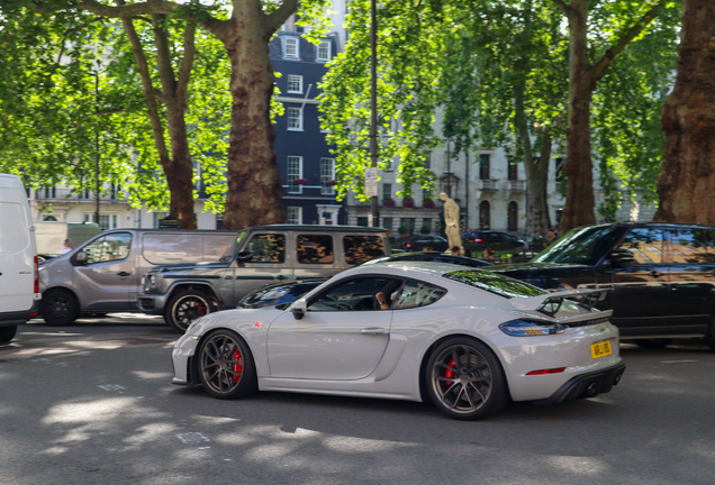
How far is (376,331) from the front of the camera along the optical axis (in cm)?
671

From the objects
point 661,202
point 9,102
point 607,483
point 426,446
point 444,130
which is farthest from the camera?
point 444,130

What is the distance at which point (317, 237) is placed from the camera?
13586 millimetres

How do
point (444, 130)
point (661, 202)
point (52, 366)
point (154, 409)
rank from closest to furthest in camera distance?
point (154, 409) → point (52, 366) → point (661, 202) → point (444, 130)

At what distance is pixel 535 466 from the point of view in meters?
5.08

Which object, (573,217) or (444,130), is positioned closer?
(573,217)

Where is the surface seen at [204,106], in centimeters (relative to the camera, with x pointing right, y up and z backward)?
(-740, 659, -3828)

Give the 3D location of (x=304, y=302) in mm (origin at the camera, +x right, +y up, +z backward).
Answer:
(-480, -540, -7125)

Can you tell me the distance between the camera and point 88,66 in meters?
30.5

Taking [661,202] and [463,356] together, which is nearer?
[463,356]

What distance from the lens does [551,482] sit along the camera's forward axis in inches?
186

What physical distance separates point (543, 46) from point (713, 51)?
44.0 feet

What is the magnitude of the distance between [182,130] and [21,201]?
14760 mm

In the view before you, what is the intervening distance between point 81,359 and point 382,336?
5.17m

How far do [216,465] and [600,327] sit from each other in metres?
3.37

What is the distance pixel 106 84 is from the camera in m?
34.9

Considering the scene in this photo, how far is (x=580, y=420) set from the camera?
21.4 feet

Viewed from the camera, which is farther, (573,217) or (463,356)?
(573,217)

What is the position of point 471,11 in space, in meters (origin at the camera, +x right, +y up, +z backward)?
(3.70, 7.48, -25.70)

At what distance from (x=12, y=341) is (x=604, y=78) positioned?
88.9ft

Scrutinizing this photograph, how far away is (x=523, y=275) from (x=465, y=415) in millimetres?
3945

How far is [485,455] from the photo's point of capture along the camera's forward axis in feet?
17.6

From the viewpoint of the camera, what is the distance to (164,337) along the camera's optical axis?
520 inches
